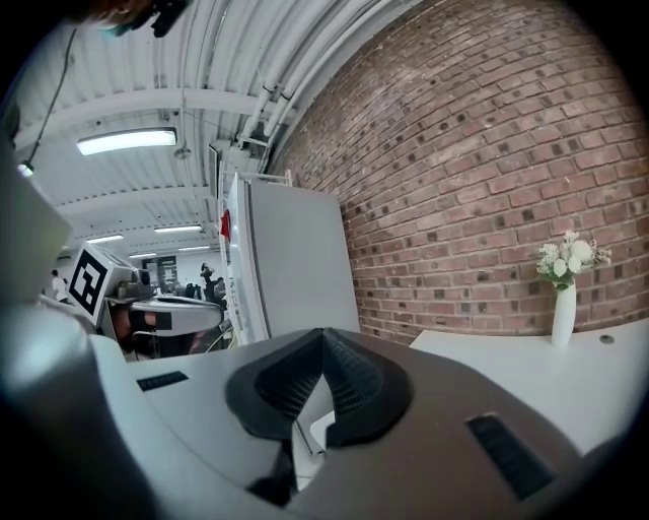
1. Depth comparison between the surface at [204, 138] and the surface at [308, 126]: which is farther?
surface at [204, 138]
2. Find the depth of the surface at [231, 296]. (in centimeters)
93.2
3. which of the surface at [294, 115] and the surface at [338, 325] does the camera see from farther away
surface at [294, 115]
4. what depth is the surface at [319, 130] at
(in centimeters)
103.6
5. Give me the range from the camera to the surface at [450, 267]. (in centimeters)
49.9
